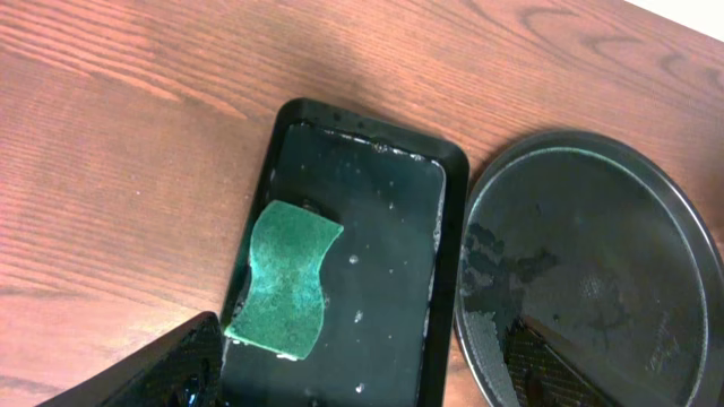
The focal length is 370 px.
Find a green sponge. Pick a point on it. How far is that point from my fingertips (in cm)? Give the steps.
Where the fingertips would meet: pixel (360, 333), depth ≈ 9.5 cm
Green sponge: pixel (277, 322), depth ≈ 28.7 cm
Forward = object depth − fingertip depth = 28.7 − 9.5 = 19.2 cm
Right of the fingertips ≈ -6.7 cm
Down from the fingertips ≈ 5.9 cm
Distance = √(forward² + right² + down²) = √(19.2² + (-6.7)² + 5.9²) = 21.2 cm
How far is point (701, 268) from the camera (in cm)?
44.1
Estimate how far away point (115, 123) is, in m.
0.32
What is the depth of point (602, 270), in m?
0.41
